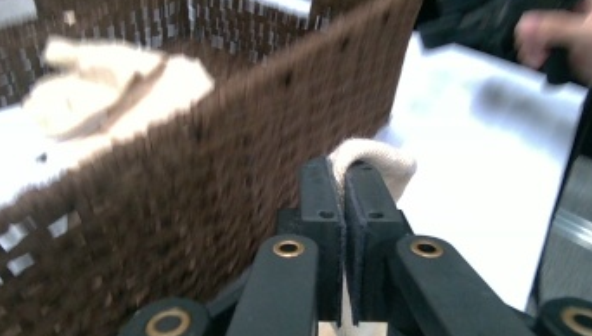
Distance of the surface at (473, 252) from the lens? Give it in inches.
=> Approx. 9.6 inches
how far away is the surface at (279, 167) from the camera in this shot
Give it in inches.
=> Approx. 7.9 inches
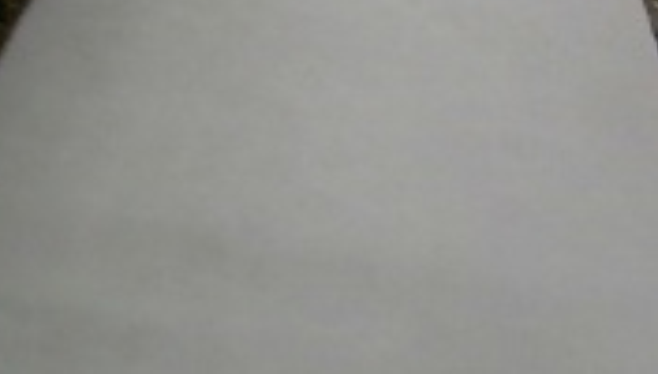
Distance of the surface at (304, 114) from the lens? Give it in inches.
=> Approx. 9.1 inches
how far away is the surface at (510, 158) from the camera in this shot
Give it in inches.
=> Approx. 9.0 inches
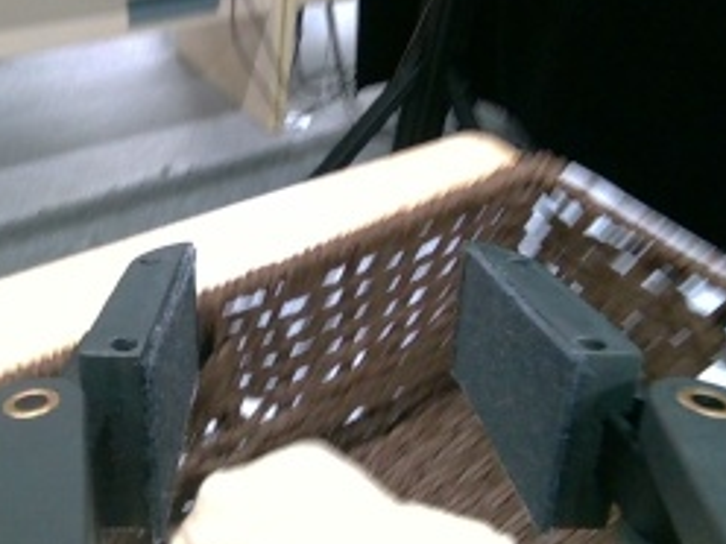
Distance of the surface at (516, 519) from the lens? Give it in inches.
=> Approx. 10.6 inches
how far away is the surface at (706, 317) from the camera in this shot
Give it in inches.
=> Approx. 8.9 inches
